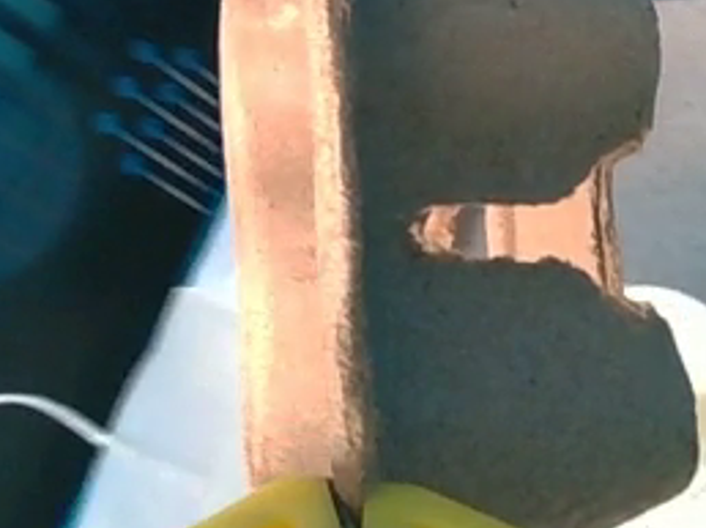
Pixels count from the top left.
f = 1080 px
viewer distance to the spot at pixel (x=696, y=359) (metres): 0.393
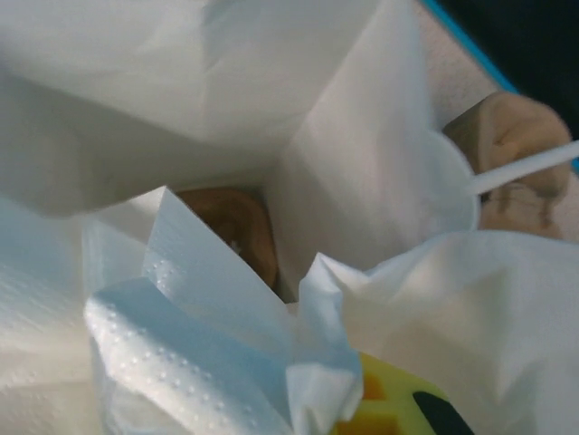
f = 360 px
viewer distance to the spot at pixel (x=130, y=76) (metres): 0.112
